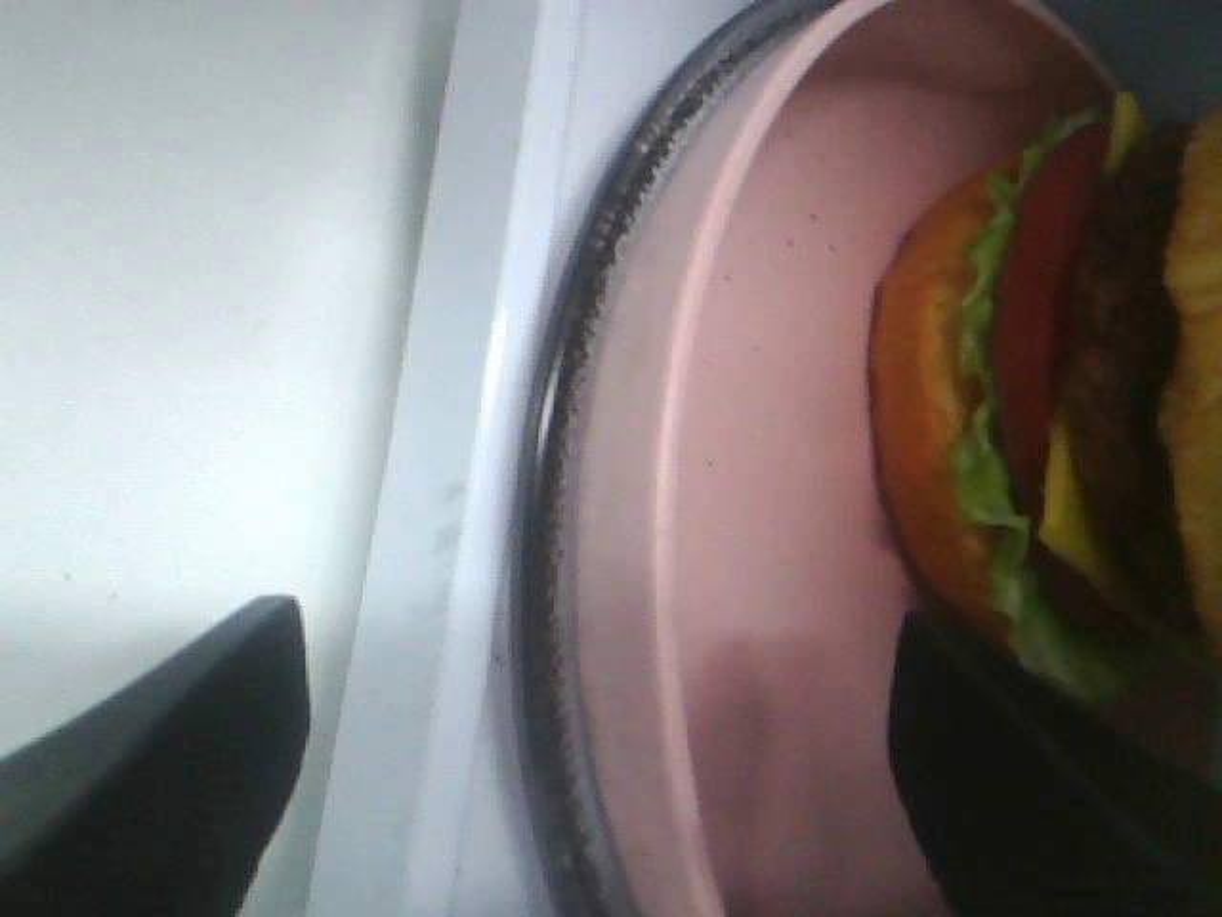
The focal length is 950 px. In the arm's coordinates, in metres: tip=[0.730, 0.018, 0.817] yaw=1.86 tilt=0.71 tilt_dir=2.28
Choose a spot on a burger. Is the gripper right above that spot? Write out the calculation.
Burger: pixel (1045, 335)
Where the gripper would land: (613, 671)
Offset right in the image ≈ 0.082 m
Offset up in the image ≈ 0.043 m
Image right, in the arm's axes = (cos(yaw), sin(yaw)) = (cos(1.86), sin(1.86)) = (-0.285, 0.958)
Image up, in the arm's axes = (-sin(yaw), cos(yaw)) = (-0.958, -0.285)
Move = offset right × image right + offset up × image up = 0.082 × (-0.285, 0.958) + 0.043 × (-0.958, -0.285) = (-0.065, 0.066) m
New position = tip + move = (0.730, 0.018) + (-0.065, 0.066) = (0.665, 0.084) m
Distance to move = √((-0.065)² + 0.066²) = 0.093 m
Lined up (within 0.02 m)? 0.093 ≥ 0.02, so no
